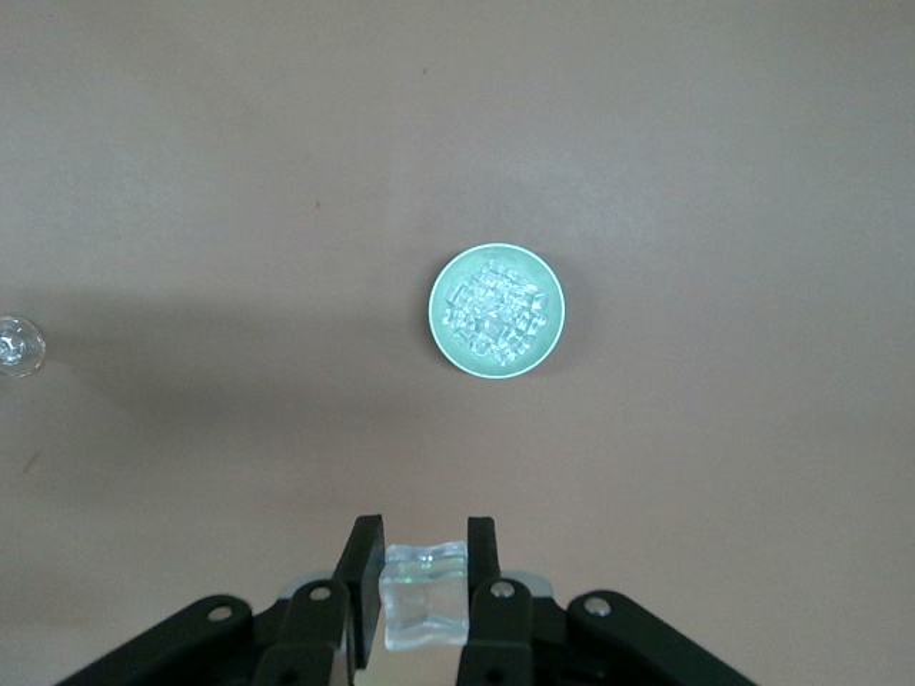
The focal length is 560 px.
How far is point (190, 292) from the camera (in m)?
0.606
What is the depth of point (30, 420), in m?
0.635
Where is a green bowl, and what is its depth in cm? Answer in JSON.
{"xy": [516, 257], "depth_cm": 57.0}
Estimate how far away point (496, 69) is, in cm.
56.4
